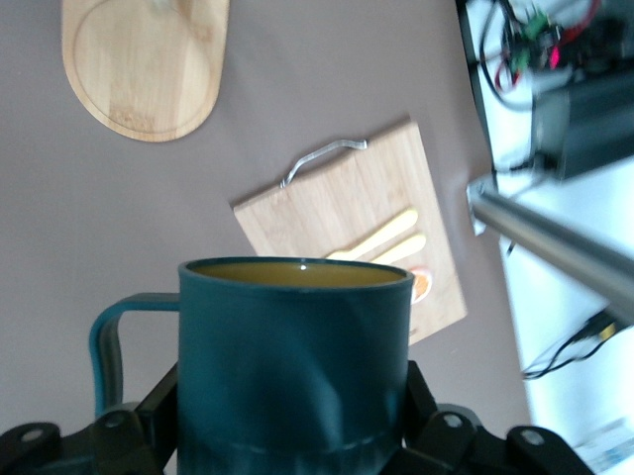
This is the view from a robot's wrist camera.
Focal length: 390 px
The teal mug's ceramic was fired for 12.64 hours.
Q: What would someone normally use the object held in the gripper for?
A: Drinking hot beverages
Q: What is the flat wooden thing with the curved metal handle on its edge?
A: A cutting board
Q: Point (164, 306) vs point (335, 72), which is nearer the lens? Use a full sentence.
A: Between point (164, 306) and point (335, 72), the lens is nearest to point (164, 306).
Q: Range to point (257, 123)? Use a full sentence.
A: The range from the camera to point (257, 123) is 422 millimeters.
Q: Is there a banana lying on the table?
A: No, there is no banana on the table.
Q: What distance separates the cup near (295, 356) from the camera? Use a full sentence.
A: The distance between the lens and the cup near (295, 356) is 96 millimeters.
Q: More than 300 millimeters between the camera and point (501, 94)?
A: yes
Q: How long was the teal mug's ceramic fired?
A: The teal mug's ceramic was fired for 12.64 hours.
